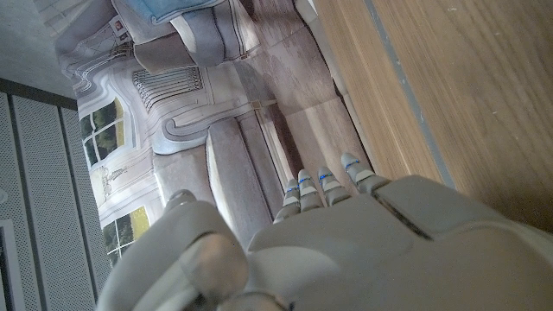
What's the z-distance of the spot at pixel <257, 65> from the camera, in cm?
58.1 centimetres
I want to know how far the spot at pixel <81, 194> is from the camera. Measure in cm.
114.7 centimetres
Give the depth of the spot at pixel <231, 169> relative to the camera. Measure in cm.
47.8 centimetres
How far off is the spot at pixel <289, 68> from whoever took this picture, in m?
0.547 metres
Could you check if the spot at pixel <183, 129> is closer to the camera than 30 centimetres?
No
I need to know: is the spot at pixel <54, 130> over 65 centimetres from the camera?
Yes
